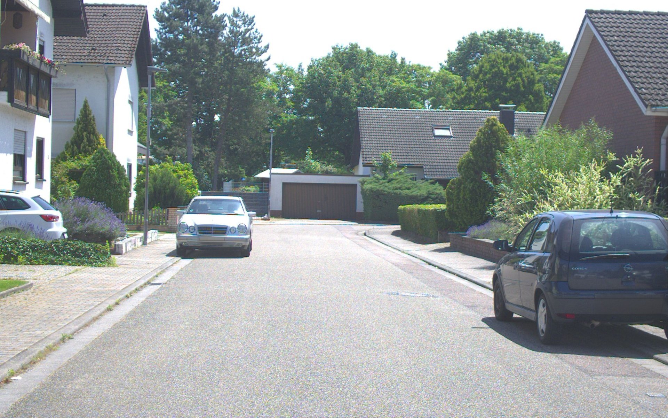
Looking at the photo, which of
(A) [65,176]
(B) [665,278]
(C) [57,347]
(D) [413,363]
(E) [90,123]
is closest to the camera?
(D) [413,363]

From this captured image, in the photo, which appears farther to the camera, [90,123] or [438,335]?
[90,123]

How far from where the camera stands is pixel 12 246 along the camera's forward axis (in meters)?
23.2

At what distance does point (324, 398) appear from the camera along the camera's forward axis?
340 inches

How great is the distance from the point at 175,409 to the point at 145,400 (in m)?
0.39

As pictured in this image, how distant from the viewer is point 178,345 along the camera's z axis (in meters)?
11.7

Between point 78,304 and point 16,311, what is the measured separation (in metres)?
1.28

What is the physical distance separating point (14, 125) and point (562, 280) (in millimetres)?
19260

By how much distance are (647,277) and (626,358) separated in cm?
112

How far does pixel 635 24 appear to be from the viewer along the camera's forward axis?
30658mm

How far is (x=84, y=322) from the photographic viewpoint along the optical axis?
1329 centimetres

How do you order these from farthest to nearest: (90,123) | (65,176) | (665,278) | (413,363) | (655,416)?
(90,123) > (65,176) > (665,278) > (413,363) > (655,416)

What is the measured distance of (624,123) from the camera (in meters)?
30.0

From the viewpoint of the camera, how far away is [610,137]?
26.9 metres

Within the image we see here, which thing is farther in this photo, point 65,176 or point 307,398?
point 65,176

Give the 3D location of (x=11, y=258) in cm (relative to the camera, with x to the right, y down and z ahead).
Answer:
(-621, 104, 2313)

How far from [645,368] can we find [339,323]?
3.85 metres

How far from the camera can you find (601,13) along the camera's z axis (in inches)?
1229

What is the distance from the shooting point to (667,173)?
2666 cm

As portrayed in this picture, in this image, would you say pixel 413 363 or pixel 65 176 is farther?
pixel 65 176

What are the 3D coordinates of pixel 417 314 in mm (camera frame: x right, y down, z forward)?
(1071, 1364, 14911)

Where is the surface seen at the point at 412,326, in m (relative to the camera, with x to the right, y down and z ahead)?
(0.91, 1.37, 13.50)

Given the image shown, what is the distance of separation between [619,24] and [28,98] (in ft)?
48.8
